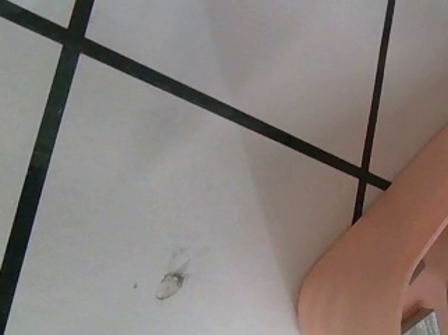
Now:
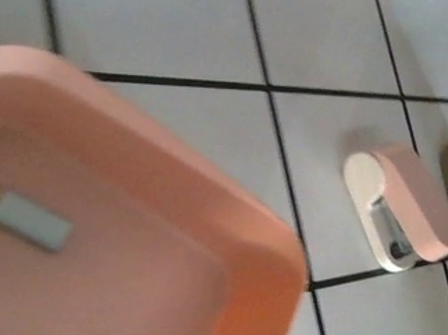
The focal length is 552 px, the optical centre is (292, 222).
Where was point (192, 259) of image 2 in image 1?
out of view
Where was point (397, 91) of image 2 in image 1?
out of view
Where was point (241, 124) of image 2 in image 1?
out of view
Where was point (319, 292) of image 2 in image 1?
out of view
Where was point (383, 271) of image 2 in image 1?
out of view
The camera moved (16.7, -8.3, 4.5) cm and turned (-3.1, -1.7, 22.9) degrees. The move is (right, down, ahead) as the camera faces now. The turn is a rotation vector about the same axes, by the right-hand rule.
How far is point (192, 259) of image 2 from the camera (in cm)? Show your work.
Same point in image 1: out of view, so can't triangulate
Depth by eye ≈ 22.6 cm
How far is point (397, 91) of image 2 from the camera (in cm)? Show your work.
Same point in image 1: out of view, so can't triangulate
Depth by eye ≈ 33.4 cm
